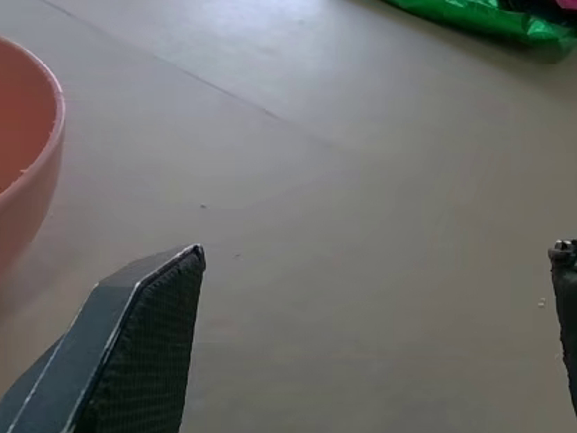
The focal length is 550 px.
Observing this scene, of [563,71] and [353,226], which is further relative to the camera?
[563,71]

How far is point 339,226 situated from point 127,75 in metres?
0.144

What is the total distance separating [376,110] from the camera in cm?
31.0

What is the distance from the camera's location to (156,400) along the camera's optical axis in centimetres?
7.6

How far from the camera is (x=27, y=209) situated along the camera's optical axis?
0.496ft

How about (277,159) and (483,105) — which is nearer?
(277,159)

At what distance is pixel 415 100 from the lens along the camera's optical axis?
1.078 feet

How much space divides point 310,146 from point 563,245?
0.610 ft

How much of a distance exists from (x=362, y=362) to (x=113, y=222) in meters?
0.105

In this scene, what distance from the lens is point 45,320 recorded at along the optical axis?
0.176 meters

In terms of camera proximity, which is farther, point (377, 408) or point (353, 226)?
point (353, 226)

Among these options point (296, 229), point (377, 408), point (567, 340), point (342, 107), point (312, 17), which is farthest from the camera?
point (312, 17)

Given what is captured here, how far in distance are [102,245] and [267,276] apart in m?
0.060

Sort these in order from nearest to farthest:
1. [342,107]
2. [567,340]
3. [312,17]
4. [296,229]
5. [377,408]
[567,340] → [377,408] → [296,229] → [342,107] → [312,17]

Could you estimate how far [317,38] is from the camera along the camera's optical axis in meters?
0.367

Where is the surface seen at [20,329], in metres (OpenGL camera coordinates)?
(-0.081, -0.034, -0.173)

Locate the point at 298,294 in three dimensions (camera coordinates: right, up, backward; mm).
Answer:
(4, -29, -201)

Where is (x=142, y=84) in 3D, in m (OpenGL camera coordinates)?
(-0.074, 0.067, -0.289)

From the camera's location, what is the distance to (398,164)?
0.901 feet

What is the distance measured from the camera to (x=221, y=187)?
9.42 inches

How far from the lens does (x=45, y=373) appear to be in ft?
0.208

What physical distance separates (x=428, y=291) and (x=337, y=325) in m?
0.043

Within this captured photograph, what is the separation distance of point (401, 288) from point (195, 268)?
0.423ft
